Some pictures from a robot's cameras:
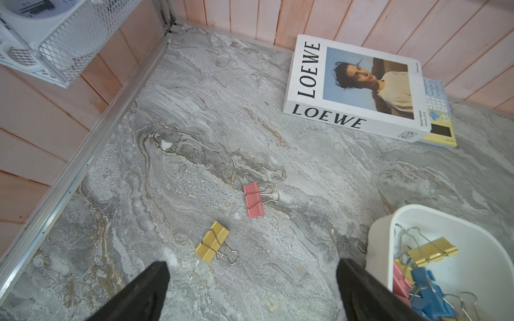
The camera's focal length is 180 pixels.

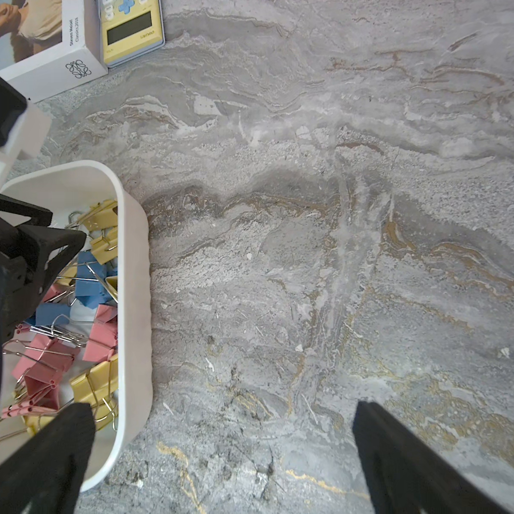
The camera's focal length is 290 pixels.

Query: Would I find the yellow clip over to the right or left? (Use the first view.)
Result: right
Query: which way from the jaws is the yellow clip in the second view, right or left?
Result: left
